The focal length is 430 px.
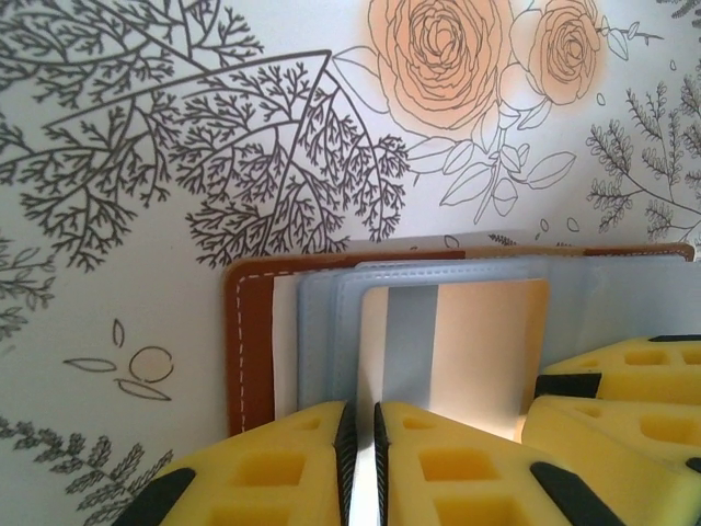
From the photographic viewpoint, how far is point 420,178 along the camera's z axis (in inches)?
3.88

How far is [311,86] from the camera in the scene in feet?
0.269

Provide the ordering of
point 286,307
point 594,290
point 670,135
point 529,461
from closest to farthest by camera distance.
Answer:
point 529,461 → point 286,307 → point 594,290 → point 670,135

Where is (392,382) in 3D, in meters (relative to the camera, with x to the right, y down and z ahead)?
(0.009, 0.026, 0.095)

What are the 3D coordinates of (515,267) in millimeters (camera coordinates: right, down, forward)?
(39, 1, 104)

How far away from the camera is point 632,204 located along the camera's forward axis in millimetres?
142

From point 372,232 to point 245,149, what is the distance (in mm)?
33

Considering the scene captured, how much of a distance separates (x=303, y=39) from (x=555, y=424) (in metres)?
0.099

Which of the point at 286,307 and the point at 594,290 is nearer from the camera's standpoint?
the point at 286,307

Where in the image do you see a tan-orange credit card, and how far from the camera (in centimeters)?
(482, 339), 10.3 centimeters

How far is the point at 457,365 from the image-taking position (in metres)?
0.102

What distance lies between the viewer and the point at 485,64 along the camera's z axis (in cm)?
10.1

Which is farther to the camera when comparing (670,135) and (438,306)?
(670,135)

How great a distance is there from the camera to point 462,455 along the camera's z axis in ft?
0.227

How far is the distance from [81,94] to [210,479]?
2.41 inches

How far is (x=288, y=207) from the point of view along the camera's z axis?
0.278 ft

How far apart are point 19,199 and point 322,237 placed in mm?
51

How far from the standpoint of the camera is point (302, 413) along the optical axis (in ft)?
0.269
